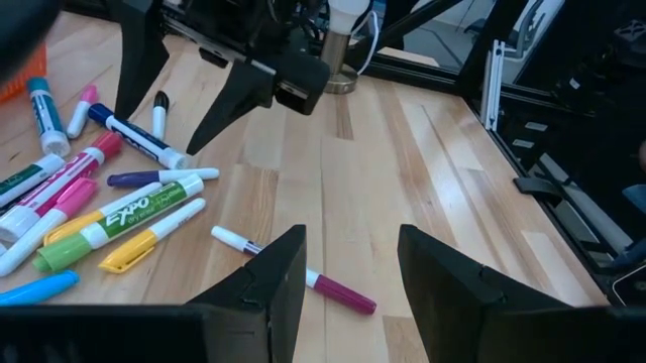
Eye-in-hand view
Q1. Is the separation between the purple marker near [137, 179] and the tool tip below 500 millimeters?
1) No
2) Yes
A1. 2

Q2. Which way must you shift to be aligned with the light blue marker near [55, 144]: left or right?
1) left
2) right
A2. 1

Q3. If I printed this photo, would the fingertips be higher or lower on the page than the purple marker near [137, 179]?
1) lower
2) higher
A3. 1

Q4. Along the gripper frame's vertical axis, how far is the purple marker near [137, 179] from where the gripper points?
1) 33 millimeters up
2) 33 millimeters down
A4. 2

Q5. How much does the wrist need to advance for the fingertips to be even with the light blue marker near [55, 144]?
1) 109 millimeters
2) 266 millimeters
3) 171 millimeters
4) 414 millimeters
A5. 3

